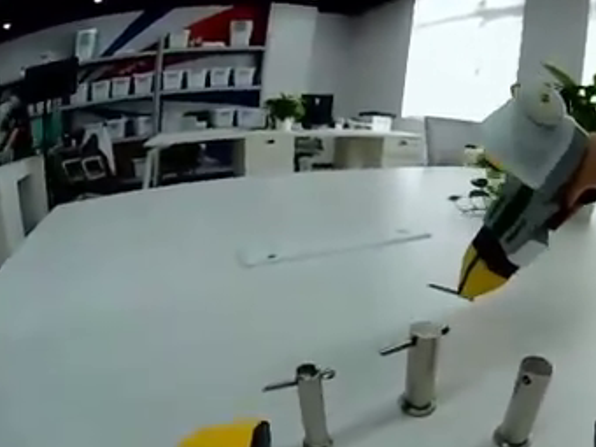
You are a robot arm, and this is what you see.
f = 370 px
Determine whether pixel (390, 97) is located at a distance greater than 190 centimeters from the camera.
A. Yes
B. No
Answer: A. Yes
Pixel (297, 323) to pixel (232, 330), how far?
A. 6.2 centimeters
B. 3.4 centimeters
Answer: A. 6.2 centimeters
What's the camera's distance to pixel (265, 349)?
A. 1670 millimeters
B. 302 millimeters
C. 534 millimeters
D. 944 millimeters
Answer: B. 302 millimeters
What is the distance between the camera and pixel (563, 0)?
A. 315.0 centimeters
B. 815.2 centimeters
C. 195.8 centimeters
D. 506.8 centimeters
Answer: C. 195.8 centimeters
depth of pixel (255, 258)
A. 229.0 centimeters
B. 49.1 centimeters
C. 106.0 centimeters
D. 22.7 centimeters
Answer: B. 49.1 centimeters
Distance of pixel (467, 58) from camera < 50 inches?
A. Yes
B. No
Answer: B. No
